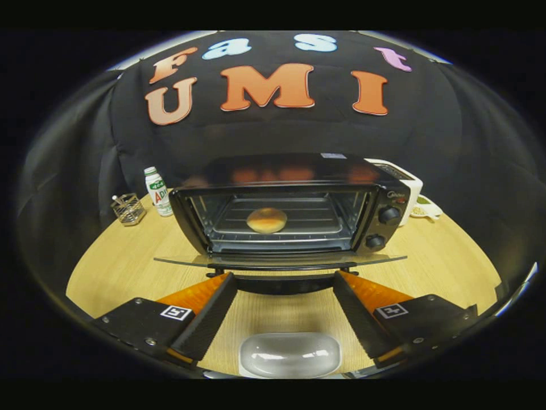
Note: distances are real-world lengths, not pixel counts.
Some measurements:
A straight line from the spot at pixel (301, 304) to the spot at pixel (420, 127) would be 42 in long.
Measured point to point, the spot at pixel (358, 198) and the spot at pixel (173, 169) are 42 in apart.
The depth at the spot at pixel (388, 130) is 29 in.
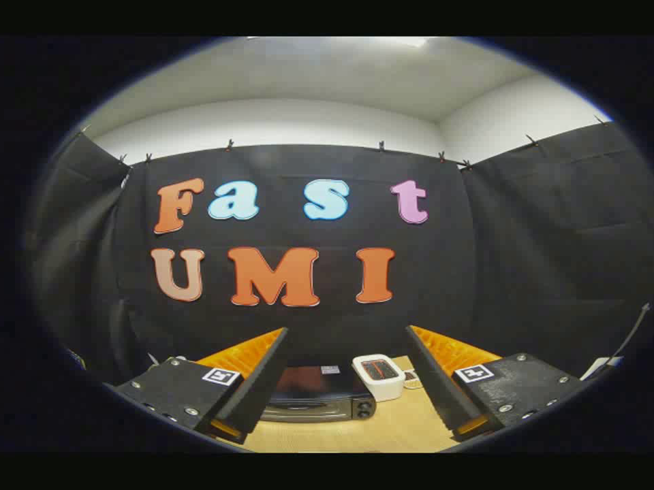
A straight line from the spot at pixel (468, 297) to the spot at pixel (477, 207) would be 25 in long.
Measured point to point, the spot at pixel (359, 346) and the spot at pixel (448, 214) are 38 in apart.
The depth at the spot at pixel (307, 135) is 61 in.
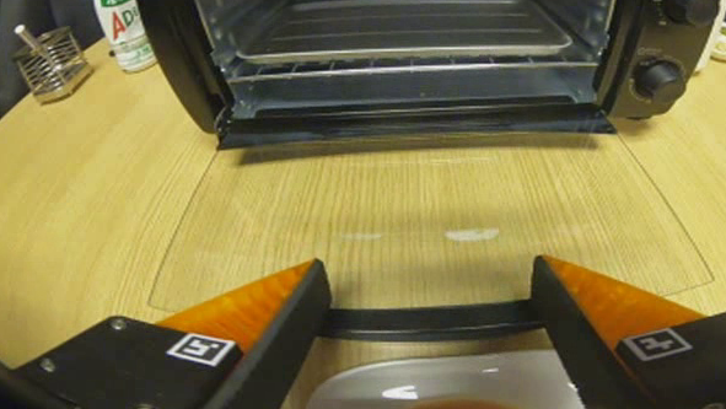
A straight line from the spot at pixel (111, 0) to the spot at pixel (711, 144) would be 30 in long.
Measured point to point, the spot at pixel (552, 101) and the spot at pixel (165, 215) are 12 in apart.
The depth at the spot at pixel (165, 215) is 12 in.
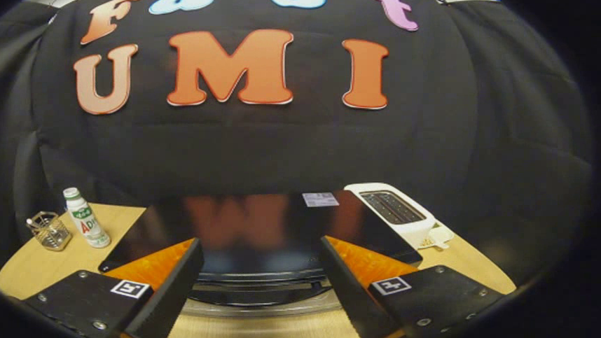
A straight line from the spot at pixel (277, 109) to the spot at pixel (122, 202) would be 33 in long.
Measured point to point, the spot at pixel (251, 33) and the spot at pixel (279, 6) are 7 in apart.
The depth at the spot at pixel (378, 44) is 29 in.
